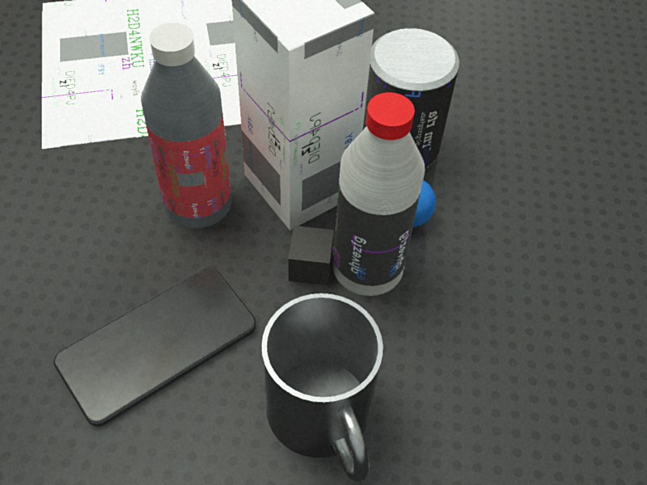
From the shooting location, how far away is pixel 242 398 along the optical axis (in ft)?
1.869

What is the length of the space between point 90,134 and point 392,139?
1.124ft

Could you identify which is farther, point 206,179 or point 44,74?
point 44,74

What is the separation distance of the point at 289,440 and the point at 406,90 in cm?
28.5

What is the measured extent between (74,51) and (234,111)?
0.185m

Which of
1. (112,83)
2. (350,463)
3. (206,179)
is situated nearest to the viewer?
(350,463)

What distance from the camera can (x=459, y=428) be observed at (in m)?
0.562

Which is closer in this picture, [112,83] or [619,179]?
[619,179]

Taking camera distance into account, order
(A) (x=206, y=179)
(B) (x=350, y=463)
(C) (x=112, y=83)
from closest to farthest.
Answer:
(B) (x=350, y=463) < (A) (x=206, y=179) < (C) (x=112, y=83)

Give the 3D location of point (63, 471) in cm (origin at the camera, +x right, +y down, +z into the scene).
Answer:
(-18.0, 15.9, 53.4)

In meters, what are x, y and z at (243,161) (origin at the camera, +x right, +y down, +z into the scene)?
(-0.073, -0.074, 0.703)

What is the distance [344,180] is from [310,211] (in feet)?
0.415

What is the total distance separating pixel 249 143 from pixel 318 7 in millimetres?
155

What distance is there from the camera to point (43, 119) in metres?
0.724

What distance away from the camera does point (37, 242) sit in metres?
0.644

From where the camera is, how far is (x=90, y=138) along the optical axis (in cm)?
71.2

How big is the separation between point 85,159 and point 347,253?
27.1 cm

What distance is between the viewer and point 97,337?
1.921 feet

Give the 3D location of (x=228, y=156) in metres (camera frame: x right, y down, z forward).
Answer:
(-0.087, -0.079, 0.706)

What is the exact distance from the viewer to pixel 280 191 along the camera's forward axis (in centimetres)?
63.4

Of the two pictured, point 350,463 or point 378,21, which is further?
point 378,21

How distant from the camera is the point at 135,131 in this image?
71.9 centimetres

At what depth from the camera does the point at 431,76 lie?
616mm
